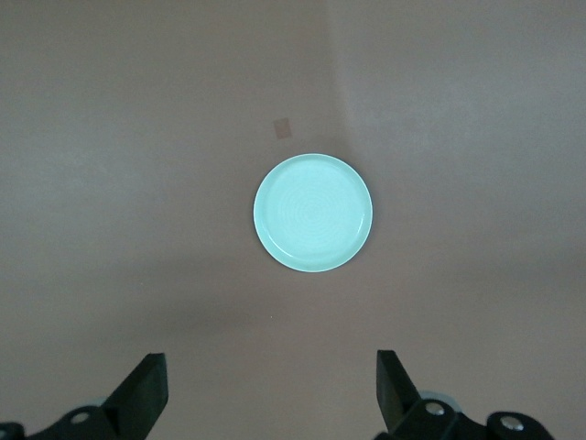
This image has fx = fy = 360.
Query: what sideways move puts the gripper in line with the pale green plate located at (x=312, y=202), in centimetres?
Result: 3.6 cm to the right
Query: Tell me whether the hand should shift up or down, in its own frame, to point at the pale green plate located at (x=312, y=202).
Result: up
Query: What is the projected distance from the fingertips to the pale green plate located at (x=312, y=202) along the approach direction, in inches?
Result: 16.0 in
